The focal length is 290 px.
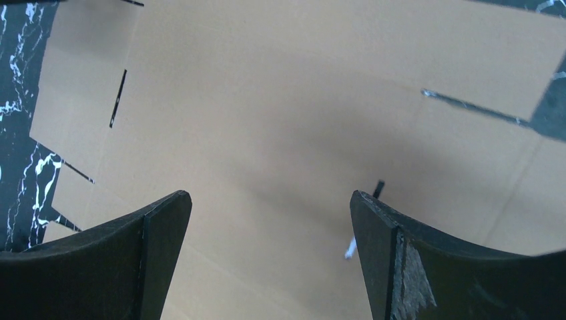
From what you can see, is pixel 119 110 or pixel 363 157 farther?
pixel 119 110

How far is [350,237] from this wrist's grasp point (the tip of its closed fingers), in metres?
0.08

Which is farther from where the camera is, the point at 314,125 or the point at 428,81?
the point at 314,125

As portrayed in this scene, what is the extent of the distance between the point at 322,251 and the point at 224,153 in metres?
0.11

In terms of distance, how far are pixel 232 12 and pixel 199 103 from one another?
0.08 meters

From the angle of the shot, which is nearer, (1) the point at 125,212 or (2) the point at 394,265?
(2) the point at 394,265

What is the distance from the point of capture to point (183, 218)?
0.14 metres

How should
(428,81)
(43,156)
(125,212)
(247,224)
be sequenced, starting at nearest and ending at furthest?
1. (428,81)
2. (247,224)
3. (125,212)
4. (43,156)

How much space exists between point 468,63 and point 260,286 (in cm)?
21.0

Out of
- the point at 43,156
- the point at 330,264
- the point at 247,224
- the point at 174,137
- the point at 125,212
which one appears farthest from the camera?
the point at 43,156

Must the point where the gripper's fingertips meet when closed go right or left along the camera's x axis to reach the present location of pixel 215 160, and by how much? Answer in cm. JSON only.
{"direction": "left", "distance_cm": 4.9}

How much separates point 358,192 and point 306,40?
0.12 meters

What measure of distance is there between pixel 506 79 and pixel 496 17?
37 millimetres

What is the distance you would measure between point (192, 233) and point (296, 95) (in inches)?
5.78

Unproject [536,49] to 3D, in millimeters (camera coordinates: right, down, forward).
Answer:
(140, -63, 159)

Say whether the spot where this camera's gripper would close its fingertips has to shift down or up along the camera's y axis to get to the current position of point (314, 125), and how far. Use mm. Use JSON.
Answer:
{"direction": "up", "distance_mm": 45}

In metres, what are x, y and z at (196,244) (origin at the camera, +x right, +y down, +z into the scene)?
(-0.075, 0.070, 0.249)

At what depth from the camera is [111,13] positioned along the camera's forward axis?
0.938 feet

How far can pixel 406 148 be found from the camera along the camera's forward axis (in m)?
0.18

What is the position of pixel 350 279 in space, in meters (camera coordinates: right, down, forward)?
(0.046, 0.080, 0.199)

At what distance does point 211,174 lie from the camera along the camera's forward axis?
242mm

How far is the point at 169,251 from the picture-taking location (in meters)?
0.12

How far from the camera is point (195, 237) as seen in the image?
0.819ft

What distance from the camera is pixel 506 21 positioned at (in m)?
0.16

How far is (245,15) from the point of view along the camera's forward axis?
8.97 inches

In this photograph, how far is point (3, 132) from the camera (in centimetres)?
36.4

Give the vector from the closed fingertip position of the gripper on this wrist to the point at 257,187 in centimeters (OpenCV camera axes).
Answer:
(-1.2, 0.1, 7.6)
